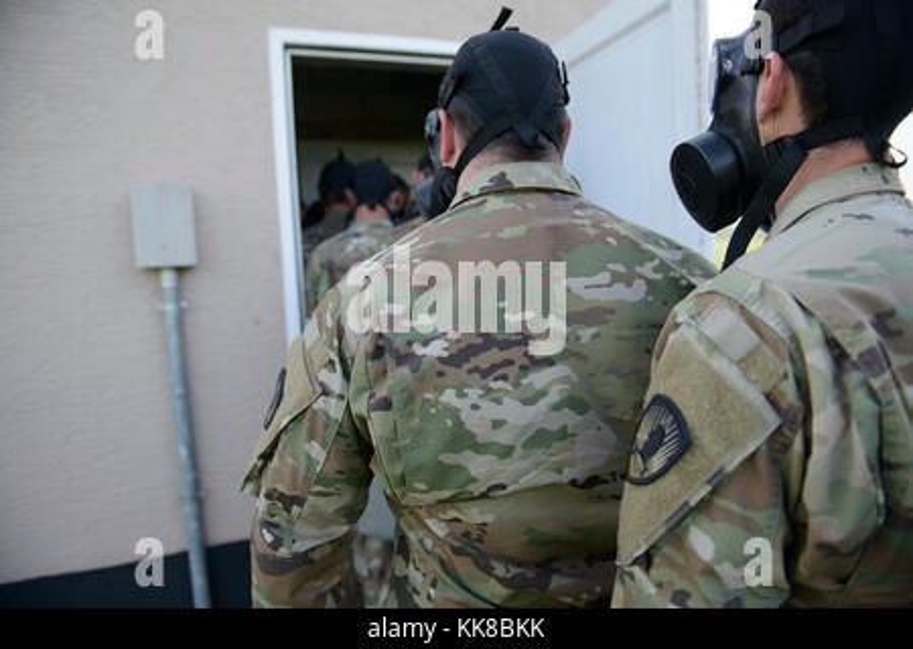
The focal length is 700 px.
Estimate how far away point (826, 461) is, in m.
0.622
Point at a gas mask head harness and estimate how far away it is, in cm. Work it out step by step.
Location: (498, 98)
Opposite edges: (429, 215), (536, 39)
Apparent span = √((536 − 429)² + (215 − 39)²) = 206 px
Physical span ≈ 29.2 cm
Distance from the camera = focal length × physical span / apparent span = 700 × 29.2 / 206 = 99.2 cm
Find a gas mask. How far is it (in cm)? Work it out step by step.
Location: (725, 145)
Opposite edges: (713, 232), (741, 35)
Apparent span = √((741 − 713)² + (232 − 35)²) = 199 px
Physical span ≈ 26.5 cm
Distance from the camera = focal length × physical span / apparent span = 700 × 26.5 / 199 = 93.2 cm
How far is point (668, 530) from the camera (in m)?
0.671
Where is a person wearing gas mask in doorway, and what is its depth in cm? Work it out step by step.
Location: (469, 382)
Opposite edges: (388, 605), (558, 65)
Apparent span = √((558 − 388)² + (605 − 65)²) = 566 px
Physical span ≈ 73.4 cm
Distance from the camera = focal length × physical span / apparent span = 700 × 73.4 / 566 = 90.8 cm
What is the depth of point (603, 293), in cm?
89.6
